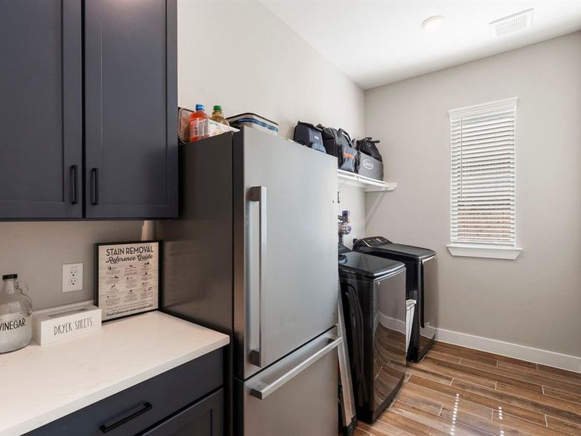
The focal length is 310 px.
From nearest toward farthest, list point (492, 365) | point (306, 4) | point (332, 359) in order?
point (332, 359) < point (306, 4) < point (492, 365)

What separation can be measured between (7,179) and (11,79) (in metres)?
0.30

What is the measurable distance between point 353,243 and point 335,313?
5.25 feet

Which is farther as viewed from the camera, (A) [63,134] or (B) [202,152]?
(B) [202,152]

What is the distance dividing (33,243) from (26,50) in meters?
0.69

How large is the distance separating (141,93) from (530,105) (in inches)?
122

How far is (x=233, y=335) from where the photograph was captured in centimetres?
118

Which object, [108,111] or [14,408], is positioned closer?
[14,408]

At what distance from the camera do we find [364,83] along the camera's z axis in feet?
11.2

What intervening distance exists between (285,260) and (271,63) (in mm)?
1662

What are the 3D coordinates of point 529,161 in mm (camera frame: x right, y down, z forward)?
(2095, -493, 2675)

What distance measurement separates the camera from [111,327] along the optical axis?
4.18 ft

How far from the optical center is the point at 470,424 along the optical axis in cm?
188

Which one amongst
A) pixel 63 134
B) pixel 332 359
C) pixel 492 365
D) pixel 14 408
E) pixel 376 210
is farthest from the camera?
pixel 376 210

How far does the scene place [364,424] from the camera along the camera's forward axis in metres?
1.91

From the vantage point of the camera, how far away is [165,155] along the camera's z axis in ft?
4.35

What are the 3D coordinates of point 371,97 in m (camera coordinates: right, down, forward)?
(0.94, -1.40, 3.56)

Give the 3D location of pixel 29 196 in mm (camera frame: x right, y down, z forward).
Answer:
(-803, -66, 955)

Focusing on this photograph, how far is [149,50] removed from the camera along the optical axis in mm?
1263

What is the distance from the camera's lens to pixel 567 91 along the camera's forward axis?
2.53 metres

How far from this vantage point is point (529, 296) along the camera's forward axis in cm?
269

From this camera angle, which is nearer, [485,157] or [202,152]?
[202,152]

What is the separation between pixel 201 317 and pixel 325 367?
74 cm
